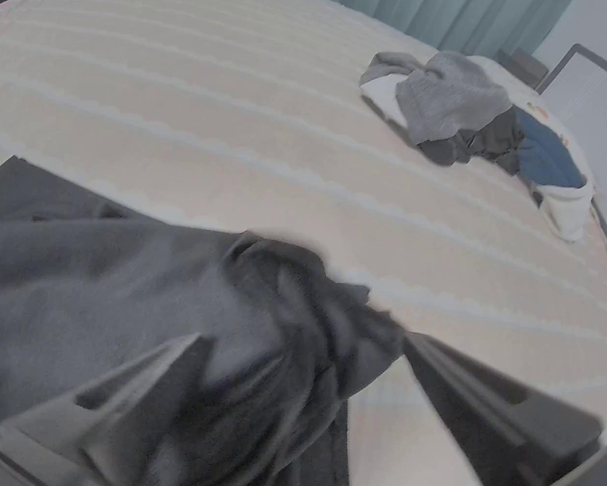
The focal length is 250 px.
The camera sees pixel (x=431, y=87) at a depth of twenty-five centimetres.
From where the picture was taken, pixel (x=248, y=145) is about twenty-one centimetres away.
In camera coordinates, pixel (x=233, y=238) has a depth of sixteen centimetres.
The range offset of pixel (x=178, y=153) beyond pixel (x=425, y=429) is four centimetres.
